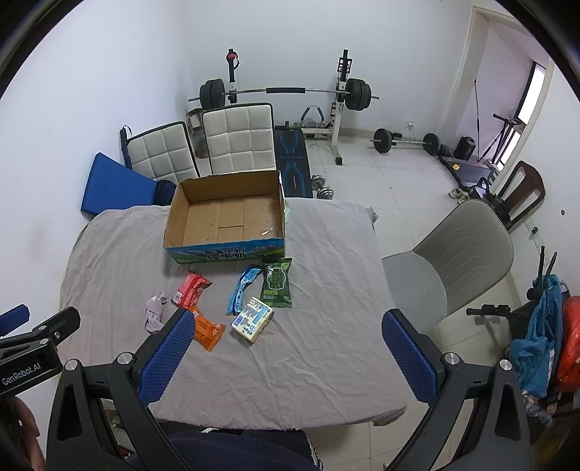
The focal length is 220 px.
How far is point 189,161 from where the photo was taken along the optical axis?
1116 millimetres

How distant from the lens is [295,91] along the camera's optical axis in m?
1.618

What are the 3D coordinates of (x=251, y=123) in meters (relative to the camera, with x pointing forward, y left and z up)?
(1.086, 0.220, 0.648)

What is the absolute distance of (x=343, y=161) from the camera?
2.039m

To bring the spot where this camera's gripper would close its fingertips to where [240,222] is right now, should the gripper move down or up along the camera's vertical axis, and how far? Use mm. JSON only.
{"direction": "up", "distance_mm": 97}

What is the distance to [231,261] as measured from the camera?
23.80 inches

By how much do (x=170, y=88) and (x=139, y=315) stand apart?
1.798 meters

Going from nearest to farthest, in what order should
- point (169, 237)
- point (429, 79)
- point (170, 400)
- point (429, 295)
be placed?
point (170, 400) → point (169, 237) → point (429, 295) → point (429, 79)

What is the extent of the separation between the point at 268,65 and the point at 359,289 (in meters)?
2.076

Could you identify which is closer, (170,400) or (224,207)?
(170,400)

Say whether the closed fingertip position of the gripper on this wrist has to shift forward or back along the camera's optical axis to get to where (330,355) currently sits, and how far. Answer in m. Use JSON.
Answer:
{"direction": "forward", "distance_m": 0.345}

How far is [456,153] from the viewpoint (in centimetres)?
231.0

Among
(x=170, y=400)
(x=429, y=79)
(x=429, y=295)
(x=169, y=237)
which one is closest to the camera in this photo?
(x=170, y=400)

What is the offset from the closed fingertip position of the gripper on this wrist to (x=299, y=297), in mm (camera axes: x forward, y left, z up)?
(426, -17, -105)

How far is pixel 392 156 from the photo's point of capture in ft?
7.148

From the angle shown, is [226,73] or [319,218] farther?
[226,73]

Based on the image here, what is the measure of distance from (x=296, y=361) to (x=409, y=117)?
2729 mm

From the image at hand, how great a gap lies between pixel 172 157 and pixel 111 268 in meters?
0.767

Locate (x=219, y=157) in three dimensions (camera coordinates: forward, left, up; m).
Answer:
(1.208, 0.431, 0.500)

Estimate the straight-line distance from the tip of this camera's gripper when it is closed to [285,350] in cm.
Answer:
41.1

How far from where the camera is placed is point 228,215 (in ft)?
2.257

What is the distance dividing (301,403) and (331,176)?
70.25 inches

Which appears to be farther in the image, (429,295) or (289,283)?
(429,295)

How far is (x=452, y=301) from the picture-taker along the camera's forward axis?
0.820 metres

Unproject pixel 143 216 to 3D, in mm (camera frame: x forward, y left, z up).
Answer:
(679, 539, 94)

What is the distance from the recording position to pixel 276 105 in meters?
1.942

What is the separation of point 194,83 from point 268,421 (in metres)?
2.504
